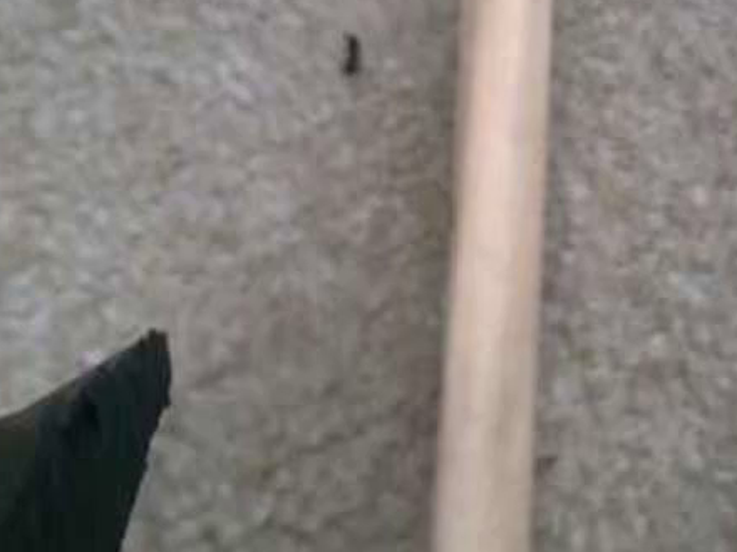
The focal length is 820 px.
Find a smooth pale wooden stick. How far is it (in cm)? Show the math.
Location: (486, 316)
Opposite edges: (446, 324), (538, 328)
Size in the image = sqrt((538 - 446)**2 + (328 - 324)**2) = 92 px
Actual size ~ 1.3 cm
Depth = focal length * actual size / size in the image = 820 * 1.3 / 92 = 11.6 cm
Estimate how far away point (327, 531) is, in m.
0.120
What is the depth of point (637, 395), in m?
0.122
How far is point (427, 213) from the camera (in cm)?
13.1
